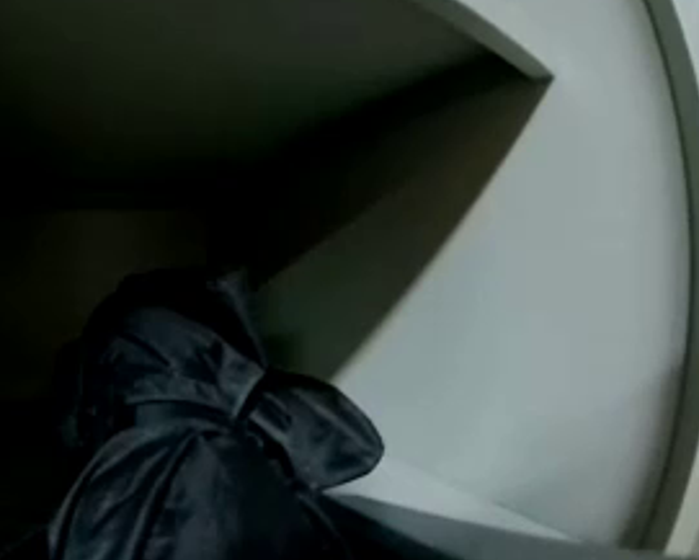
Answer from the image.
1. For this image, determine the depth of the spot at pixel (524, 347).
~0.183 metres.
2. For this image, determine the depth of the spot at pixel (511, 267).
~0.185 metres.
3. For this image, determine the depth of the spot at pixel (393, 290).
~0.235 metres.
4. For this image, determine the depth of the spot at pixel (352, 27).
~0.154 metres.
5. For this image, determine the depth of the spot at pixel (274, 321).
~0.324 metres.
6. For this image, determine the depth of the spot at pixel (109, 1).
~0.103 metres.
